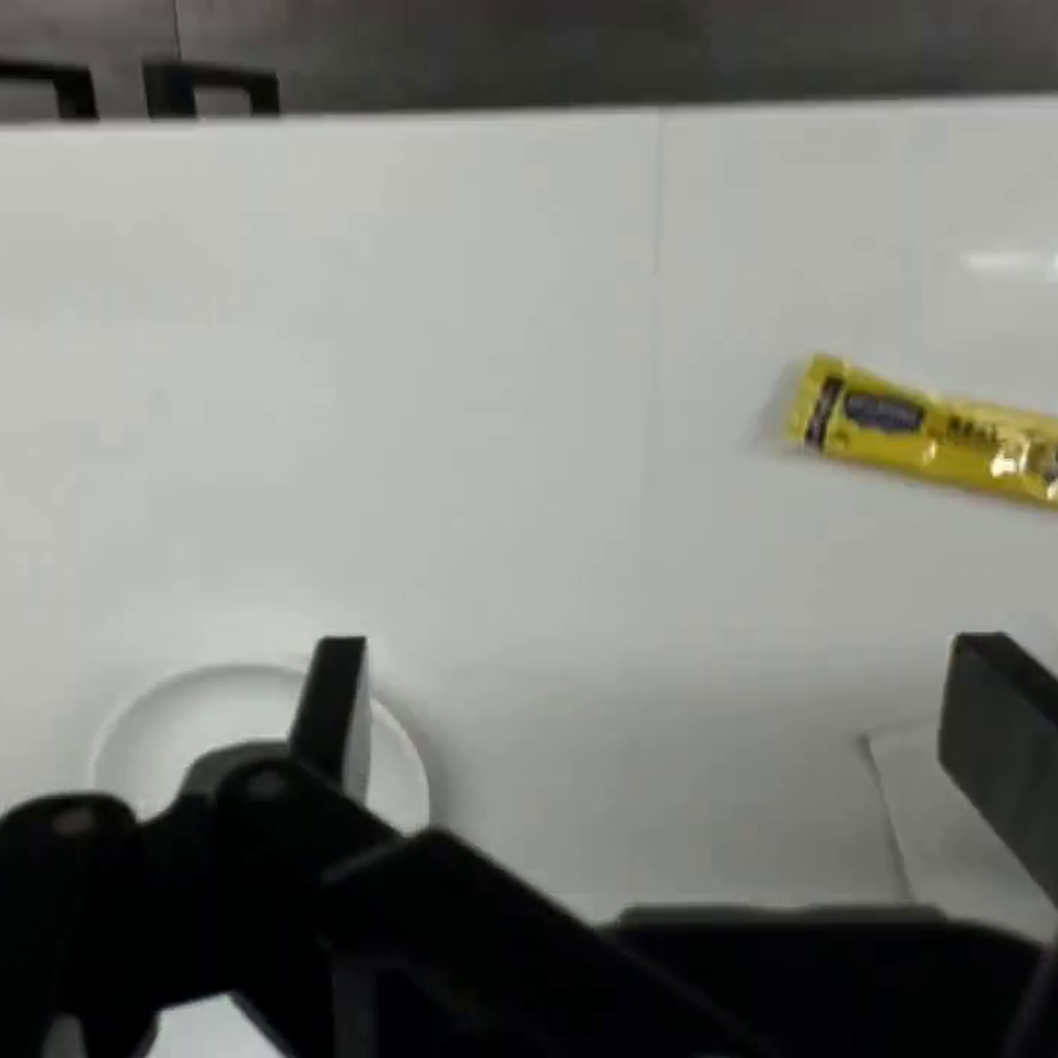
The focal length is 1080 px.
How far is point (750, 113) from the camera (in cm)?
31.0
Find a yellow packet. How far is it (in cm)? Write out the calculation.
Position in the image: (960, 438)
Opposite edges: (946, 483), (966, 401)
Size in the image = sqrt((966 - 946)**2 + (483 - 401)**2) = 84 px
Physical size ~ 2.7 cm
Distance = focal length * physical size / size in the image = 1080 * 2.7 / 84 = 34.7 cm
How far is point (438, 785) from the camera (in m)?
0.40
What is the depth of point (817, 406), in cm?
33.7
